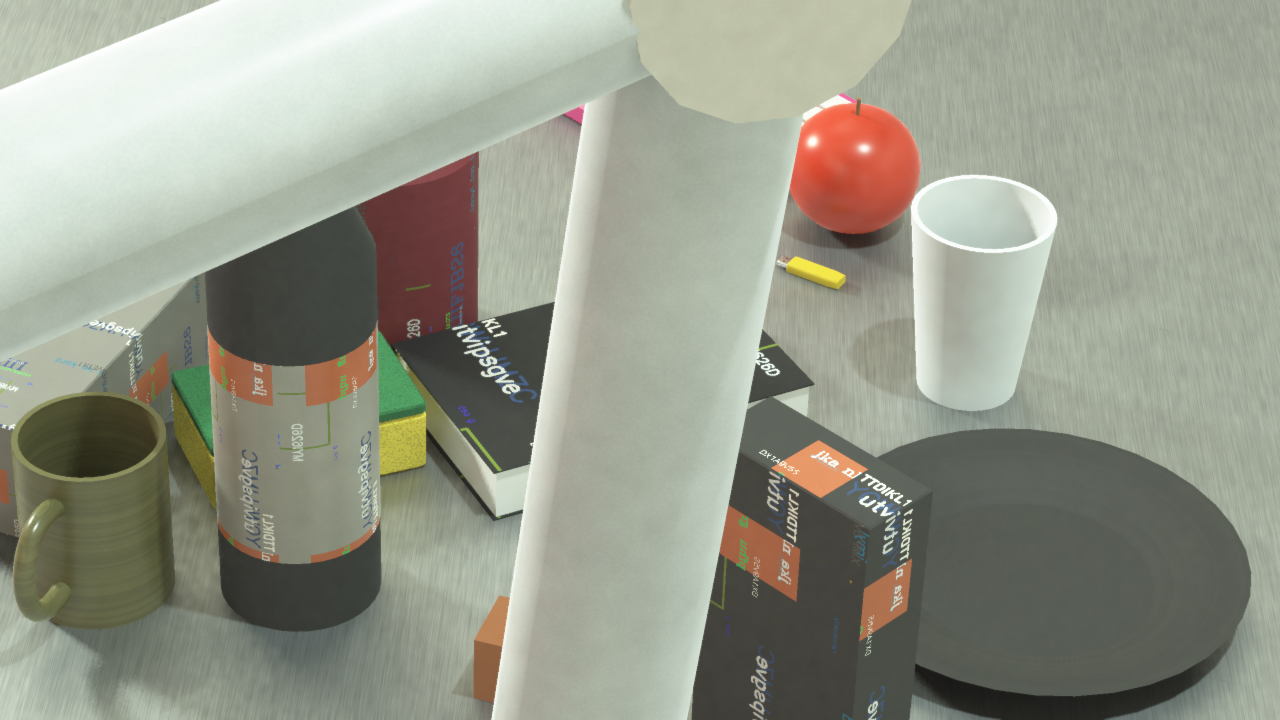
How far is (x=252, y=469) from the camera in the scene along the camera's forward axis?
1485 millimetres

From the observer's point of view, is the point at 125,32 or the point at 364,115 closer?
the point at 364,115

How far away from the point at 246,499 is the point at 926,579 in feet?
1.074

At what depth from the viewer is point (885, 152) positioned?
1.794 meters

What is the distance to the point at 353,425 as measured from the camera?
148.2cm

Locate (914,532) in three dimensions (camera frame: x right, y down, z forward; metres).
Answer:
(0.112, 0.070, 1.347)

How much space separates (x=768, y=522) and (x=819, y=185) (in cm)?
46.4

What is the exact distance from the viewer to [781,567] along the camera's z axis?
4.497ft

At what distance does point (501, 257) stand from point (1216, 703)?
0.496 metres

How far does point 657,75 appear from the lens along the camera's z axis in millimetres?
867

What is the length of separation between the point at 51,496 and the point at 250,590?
0.104 m

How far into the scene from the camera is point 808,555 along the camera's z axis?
1.355 m

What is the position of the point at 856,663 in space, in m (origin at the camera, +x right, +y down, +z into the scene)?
(0.089, 0.125, 1.360)

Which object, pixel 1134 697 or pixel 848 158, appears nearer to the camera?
pixel 1134 697

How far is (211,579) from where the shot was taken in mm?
1564

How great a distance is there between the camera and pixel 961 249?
5.354 ft
